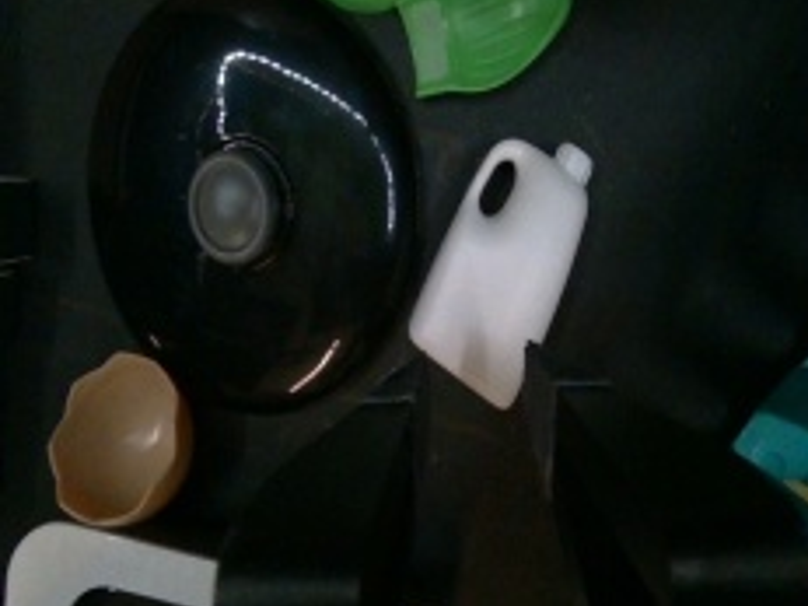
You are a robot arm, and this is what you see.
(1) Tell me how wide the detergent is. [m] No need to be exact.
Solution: 0.04 meters
